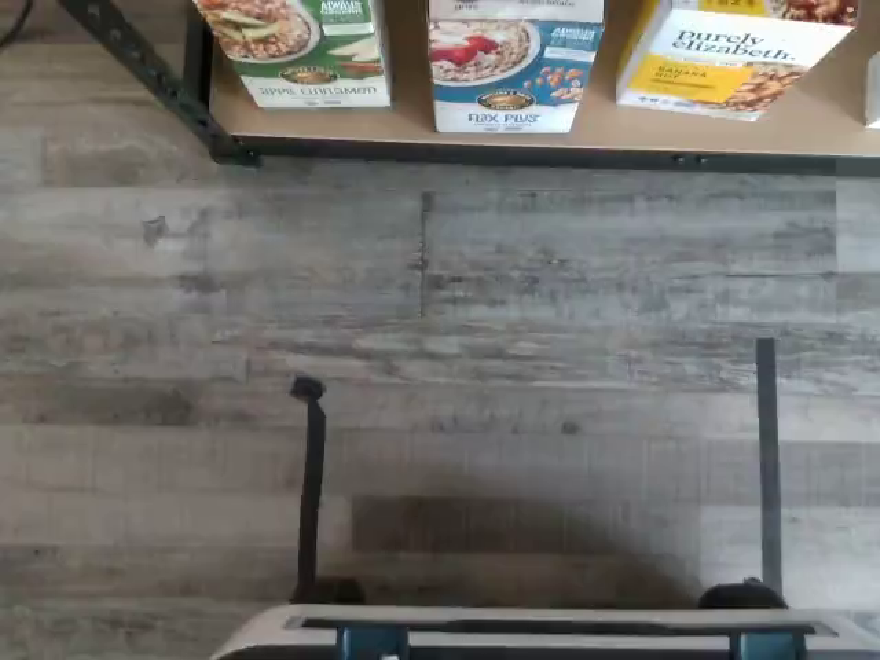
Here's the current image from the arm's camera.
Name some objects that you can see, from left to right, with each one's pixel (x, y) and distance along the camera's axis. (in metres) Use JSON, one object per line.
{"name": "green oatmeal box", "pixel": [289, 54], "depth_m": 0.664}
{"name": "blue oatmeal box", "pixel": [502, 66], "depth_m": 0.644}
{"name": "white and yellow box", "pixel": [711, 58], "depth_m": 0.652}

